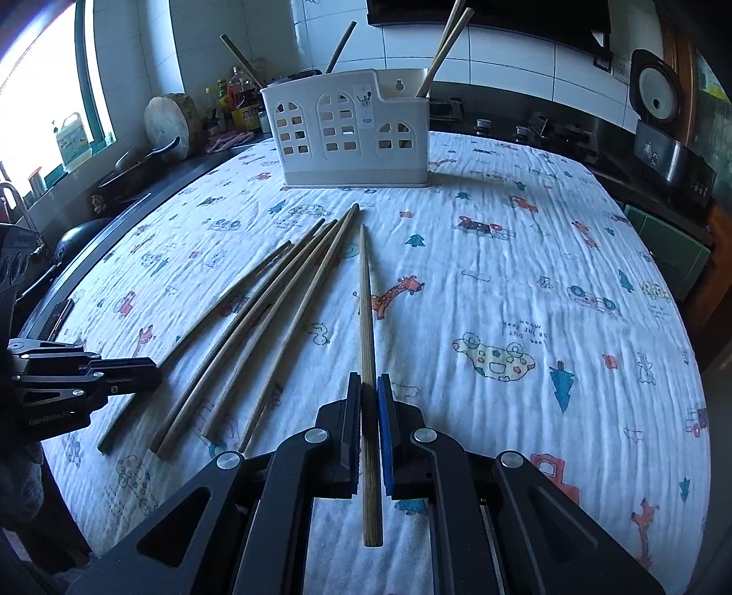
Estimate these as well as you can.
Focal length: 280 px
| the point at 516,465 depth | 6.1 centimeters |
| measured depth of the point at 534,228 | 23.5 centimeters |
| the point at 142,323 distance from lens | 20.0 centimeters |
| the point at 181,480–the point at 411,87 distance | 41.8 centimeters |
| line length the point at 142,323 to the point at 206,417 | 13.8 centimeters |
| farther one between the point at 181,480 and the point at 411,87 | the point at 411,87 |
